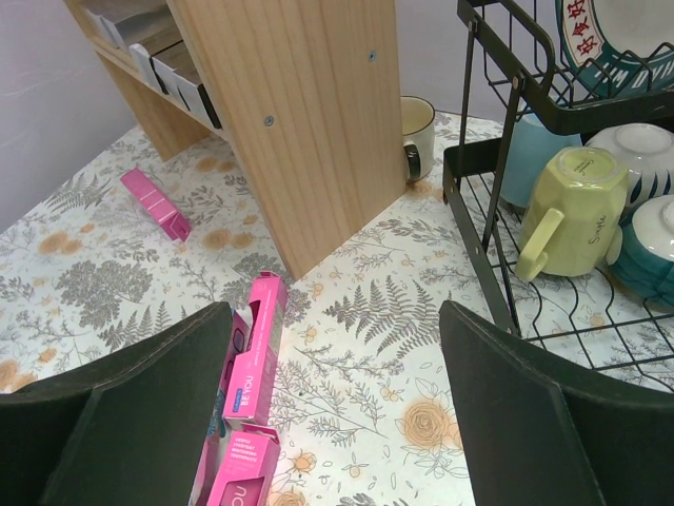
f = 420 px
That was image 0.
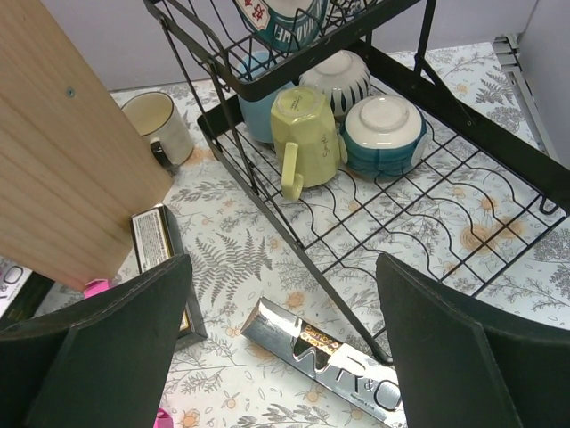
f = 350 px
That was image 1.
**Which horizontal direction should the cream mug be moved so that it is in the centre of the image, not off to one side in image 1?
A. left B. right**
B. right

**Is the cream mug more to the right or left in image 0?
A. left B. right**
B. right

